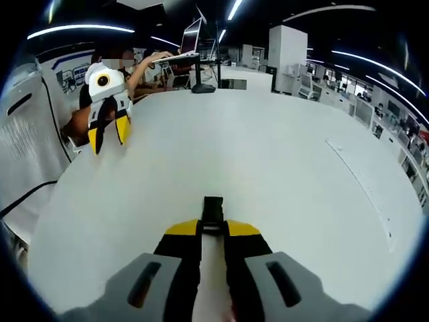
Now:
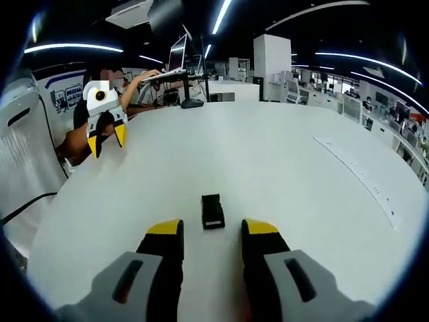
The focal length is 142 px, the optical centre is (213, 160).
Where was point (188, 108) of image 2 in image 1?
[198, 93]
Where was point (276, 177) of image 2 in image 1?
[283, 183]
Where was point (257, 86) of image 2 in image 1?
[270, 76]
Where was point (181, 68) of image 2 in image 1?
[194, 51]
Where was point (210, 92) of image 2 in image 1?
[222, 78]
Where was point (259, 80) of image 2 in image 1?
[273, 70]
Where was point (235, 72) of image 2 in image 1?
[248, 60]
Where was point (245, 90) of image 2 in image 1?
[258, 78]
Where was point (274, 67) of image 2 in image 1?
[289, 59]
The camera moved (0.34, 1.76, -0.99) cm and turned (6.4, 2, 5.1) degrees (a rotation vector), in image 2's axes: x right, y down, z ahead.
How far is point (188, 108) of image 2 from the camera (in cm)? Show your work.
In image 1: (198, 93)
Lens distortion: too large to triangulate
Estimated depth ≈ 55.5 cm
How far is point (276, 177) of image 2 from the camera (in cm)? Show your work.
In image 1: (283, 183)
Lens distortion: too large to triangulate
Estimated depth ≈ 17.8 cm
